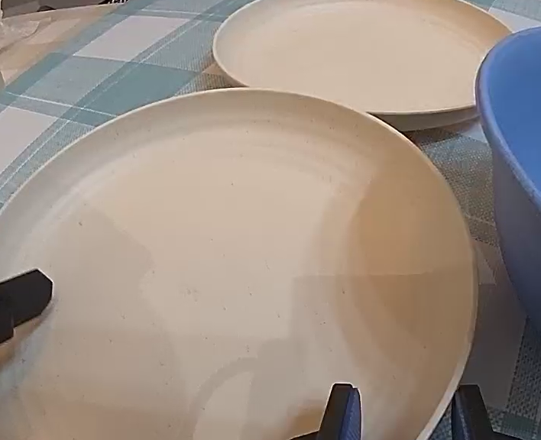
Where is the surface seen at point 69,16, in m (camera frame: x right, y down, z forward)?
(-0.401, -0.382, 0.771)

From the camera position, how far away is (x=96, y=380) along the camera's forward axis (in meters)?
0.163

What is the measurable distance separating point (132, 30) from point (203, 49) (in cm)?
10.8

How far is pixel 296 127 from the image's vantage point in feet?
0.744

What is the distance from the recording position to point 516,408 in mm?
144

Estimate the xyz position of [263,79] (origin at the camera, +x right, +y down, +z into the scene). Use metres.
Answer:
(-0.008, -0.091, 0.297)

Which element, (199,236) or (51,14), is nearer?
(199,236)

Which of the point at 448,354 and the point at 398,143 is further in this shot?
the point at 398,143

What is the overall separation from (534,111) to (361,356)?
0.114 meters

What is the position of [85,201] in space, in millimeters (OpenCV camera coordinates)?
(-92, -11, 221)

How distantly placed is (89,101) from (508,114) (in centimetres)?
29.3

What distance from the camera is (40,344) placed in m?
0.175

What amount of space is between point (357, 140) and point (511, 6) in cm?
34.5

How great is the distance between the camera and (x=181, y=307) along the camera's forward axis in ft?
0.591

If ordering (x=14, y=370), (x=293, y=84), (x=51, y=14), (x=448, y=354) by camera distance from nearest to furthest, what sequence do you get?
1. (x=448, y=354)
2. (x=14, y=370)
3. (x=293, y=84)
4. (x=51, y=14)

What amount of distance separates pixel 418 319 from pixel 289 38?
0.258 metres

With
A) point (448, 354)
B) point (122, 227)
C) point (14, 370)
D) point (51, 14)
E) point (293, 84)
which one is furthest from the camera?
point (51, 14)

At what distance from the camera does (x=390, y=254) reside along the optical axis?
0.580 ft

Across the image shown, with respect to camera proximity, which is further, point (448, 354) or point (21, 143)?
point (21, 143)

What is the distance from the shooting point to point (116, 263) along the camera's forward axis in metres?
0.198

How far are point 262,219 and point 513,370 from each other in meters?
0.121

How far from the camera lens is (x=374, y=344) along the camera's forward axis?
152mm

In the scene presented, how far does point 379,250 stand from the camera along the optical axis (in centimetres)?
18.0
